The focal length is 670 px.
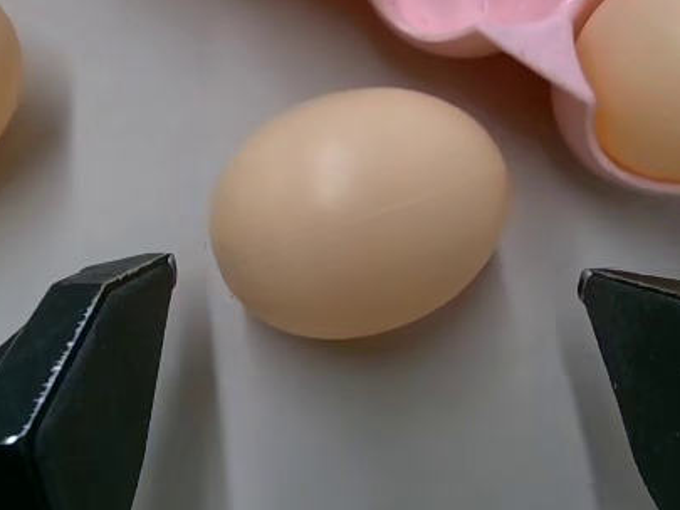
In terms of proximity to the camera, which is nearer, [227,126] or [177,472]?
[177,472]

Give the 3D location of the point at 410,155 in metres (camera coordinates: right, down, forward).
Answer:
(0.010, -0.014, 0.094)

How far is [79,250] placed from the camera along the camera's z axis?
116 millimetres

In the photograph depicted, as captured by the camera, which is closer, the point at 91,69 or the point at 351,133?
the point at 351,133

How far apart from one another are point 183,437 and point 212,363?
0.50 inches

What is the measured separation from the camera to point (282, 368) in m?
0.112

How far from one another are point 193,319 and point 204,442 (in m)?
0.020

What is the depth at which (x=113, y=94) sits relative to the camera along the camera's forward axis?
128 mm

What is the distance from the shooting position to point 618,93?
105 mm

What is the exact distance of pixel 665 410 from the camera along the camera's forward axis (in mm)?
81

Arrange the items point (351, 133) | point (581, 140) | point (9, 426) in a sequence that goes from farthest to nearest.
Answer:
1. point (581, 140)
2. point (351, 133)
3. point (9, 426)

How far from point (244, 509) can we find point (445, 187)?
0.192 feet

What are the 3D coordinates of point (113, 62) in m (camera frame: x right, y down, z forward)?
(-0.045, -0.038, 0.131)

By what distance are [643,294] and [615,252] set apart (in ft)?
0.140

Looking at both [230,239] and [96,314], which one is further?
[230,239]

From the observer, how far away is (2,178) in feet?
0.389

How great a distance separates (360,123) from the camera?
95 mm

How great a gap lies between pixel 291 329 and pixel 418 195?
0.028 metres

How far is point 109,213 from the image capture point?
11.9 centimetres

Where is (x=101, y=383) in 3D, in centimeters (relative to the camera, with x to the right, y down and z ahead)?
(-2.5, 1.3, 6.9)

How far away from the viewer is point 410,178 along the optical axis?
3.68 inches

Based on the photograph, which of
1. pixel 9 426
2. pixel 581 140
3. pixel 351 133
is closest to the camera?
pixel 9 426
